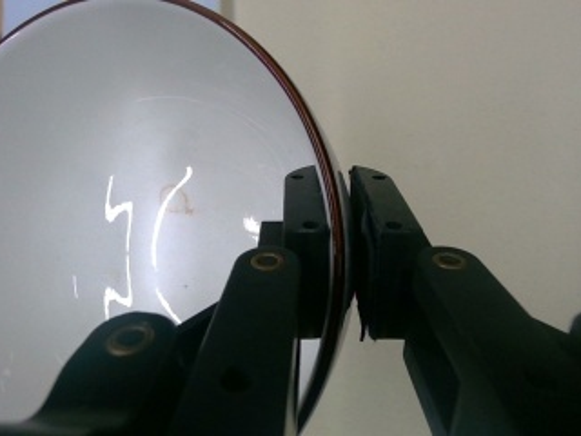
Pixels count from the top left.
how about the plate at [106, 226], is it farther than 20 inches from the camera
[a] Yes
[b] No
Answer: [b]
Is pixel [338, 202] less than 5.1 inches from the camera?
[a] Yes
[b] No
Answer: [a]
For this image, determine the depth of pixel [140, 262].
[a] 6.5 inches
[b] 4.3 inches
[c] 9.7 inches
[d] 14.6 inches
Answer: [a]
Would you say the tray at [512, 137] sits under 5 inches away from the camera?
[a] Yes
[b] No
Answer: [b]
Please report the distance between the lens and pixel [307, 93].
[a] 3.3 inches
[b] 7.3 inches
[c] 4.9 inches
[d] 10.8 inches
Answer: [d]
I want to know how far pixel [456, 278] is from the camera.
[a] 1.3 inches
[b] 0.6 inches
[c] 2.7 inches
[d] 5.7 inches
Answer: [c]
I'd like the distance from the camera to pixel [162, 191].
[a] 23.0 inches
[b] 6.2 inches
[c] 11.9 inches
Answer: [b]
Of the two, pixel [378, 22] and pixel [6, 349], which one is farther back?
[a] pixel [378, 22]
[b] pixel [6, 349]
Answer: [a]
